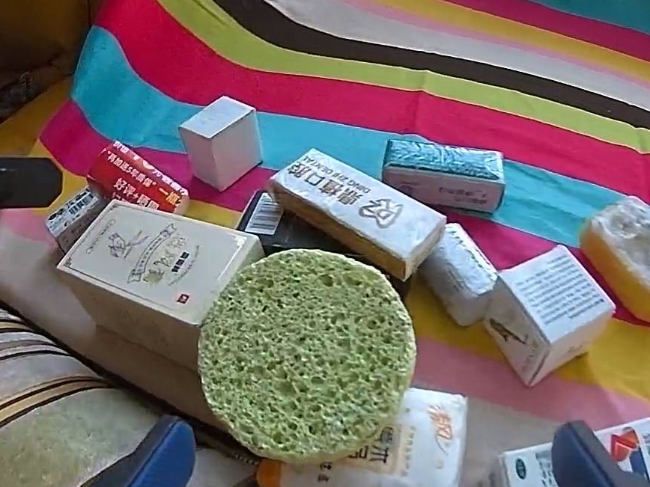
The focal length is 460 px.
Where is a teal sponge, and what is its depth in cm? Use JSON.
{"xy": [443, 172], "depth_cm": 25.0}
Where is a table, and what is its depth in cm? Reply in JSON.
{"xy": [517, 12], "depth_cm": 45.5}
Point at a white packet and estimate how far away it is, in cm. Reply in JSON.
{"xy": [405, 459], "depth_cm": 15.8}
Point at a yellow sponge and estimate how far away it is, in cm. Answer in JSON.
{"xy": [642, 259], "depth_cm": 21.2}
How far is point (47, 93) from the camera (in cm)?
36.8
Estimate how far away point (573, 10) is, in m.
0.445
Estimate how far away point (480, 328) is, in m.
0.222
